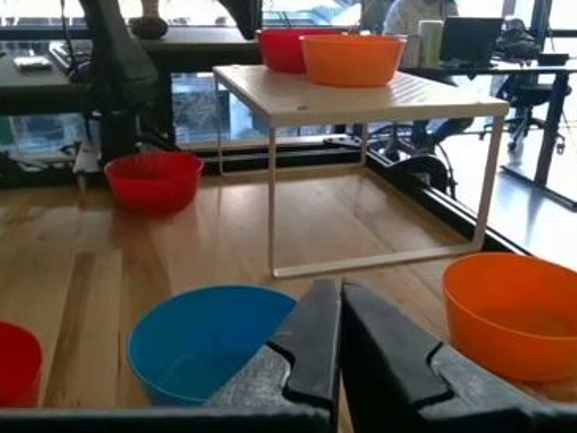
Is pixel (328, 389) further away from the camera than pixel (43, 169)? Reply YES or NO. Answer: NO
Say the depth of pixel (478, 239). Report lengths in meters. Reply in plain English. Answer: Estimated at 0.533 m.
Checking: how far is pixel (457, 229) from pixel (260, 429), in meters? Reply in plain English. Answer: 0.580 m or so.
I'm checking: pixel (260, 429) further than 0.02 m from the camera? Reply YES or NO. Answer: YES
